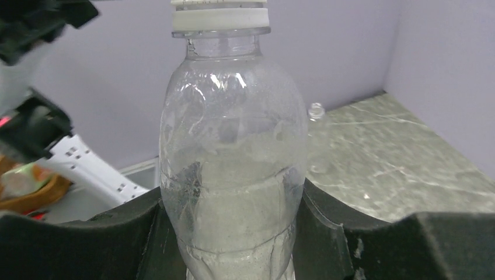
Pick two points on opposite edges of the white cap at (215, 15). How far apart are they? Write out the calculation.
Real size ~ 3.0 cm
Edge pixels: (173, 15), (268, 15)
Apparent size = 268 - 173 = 95 px
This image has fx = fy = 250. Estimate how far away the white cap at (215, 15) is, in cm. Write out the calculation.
Distance from the camera = focal length * real size / apparent size = 250 * 3.0 / 95 = 7.9 cm
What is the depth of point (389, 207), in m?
0.565
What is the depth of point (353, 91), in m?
0.850
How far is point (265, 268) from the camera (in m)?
0.094
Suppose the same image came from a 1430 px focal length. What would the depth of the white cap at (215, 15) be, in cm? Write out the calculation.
Distance from the camera = focal length * real size / apparent size = 1430 * 3.0 / 95 = 45.2 cm
